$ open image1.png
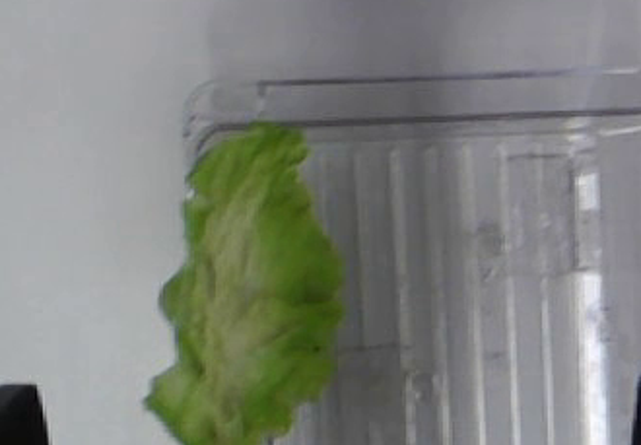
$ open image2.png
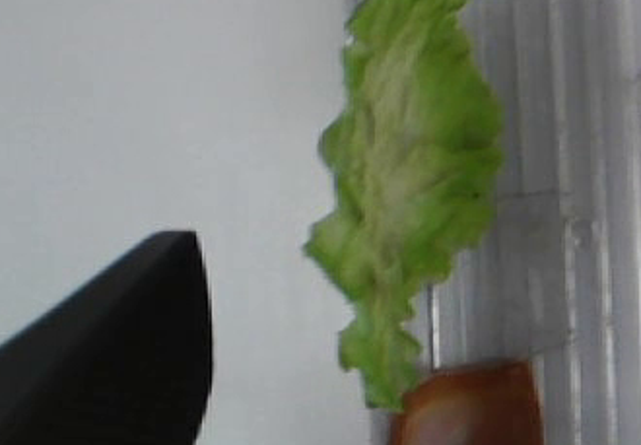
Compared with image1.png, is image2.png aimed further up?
No.

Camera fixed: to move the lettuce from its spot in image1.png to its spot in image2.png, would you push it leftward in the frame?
No.

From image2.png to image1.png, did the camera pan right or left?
Right.

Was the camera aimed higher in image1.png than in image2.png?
Yes.

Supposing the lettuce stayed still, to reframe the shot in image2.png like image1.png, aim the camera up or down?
Up.

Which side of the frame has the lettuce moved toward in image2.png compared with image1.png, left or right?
Right.

